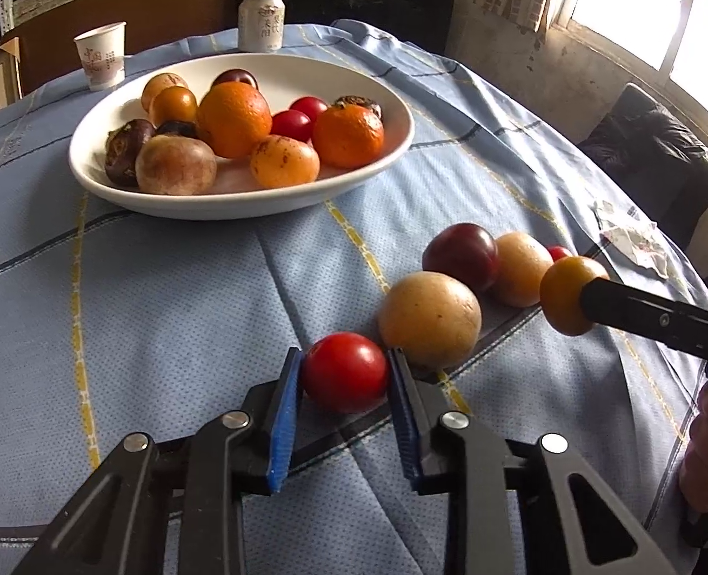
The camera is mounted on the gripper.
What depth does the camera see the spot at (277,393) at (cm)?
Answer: 9.3 centimeters.
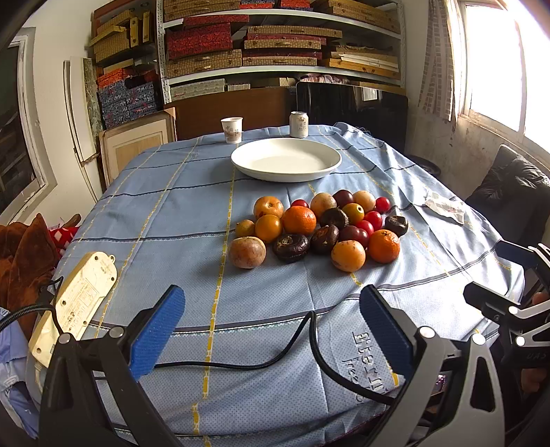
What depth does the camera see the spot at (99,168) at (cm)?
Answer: 123.8 centimeters.
